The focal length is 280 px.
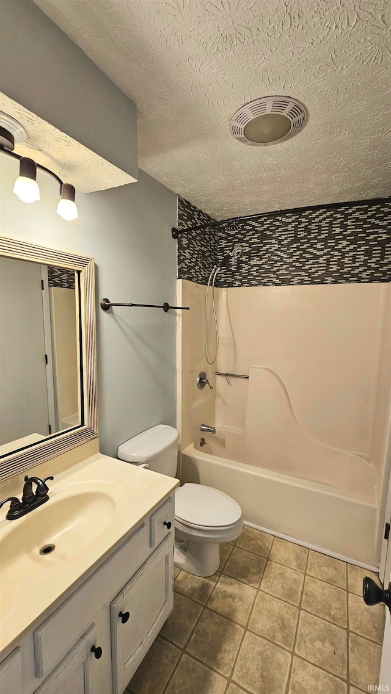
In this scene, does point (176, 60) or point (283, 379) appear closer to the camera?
point (176, 60)

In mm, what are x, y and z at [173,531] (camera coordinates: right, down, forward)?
(-101, 842, 1292)

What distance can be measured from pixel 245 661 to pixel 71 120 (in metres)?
2.23

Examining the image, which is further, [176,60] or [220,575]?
[220,575]

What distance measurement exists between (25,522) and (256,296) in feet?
7.32

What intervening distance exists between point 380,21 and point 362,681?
7.70 ft

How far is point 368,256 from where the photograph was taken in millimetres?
2168

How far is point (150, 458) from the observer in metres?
1.64

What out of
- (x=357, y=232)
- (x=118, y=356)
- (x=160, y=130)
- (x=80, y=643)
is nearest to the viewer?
(x=80, y=643)

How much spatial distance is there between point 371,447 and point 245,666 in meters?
1.62

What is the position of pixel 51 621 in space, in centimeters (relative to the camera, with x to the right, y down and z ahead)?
(-37, 70, 72)

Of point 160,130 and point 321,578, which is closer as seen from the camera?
point 160,130

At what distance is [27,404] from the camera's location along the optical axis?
1177mm

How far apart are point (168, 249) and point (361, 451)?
216cm

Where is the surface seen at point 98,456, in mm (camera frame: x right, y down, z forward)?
(-499, 567, 1464)

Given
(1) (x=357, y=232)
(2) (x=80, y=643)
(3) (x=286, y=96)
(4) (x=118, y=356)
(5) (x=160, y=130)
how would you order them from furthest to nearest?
(1) (x=357, y=232) → (4) (x=118, y=356) → (5) (x=160, y=130) → (3) (x=286, y=96) → (2) (x=80, y=643)

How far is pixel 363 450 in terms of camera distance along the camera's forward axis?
2.27 m

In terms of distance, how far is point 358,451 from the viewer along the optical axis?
228cm

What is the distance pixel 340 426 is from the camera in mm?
2332

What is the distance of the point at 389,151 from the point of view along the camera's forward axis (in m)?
1.43

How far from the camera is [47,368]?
1.26 metres

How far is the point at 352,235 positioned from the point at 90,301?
200 centimetres

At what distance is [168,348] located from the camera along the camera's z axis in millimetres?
2086
